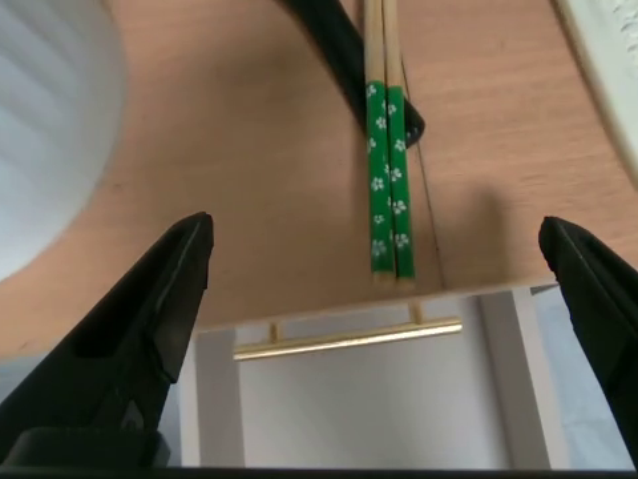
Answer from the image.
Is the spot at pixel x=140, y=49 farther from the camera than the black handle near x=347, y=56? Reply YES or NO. YES.
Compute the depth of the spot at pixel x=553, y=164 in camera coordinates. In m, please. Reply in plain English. Around 0.17 meters.
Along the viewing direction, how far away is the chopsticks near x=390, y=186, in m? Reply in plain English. Estimated at 0.16 meters.
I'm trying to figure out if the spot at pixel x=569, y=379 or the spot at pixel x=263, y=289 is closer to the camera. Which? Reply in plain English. Looks like the spot at pixel x=263, y=289.
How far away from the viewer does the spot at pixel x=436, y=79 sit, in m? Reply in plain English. I'd say 0.19 meters.
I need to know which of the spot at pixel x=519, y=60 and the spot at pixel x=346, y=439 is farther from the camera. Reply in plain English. The more distant is the spot at pixel x=346, y=439.
